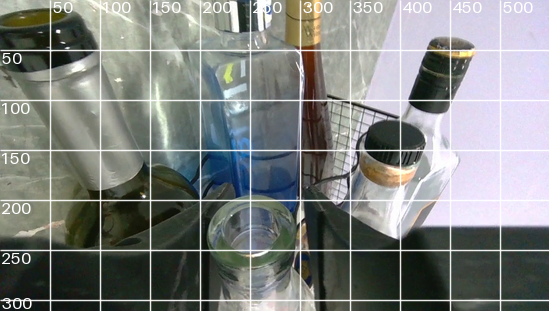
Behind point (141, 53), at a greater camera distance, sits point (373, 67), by 13.9 inches.
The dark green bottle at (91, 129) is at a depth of 4.4 inches.
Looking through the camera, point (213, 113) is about 7.3 inches away.
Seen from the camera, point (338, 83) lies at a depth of 17.1 inches.
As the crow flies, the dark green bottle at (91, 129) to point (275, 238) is 3.4 inches.
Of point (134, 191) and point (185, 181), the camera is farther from point (185, 181).
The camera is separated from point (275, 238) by 4.1 inches.
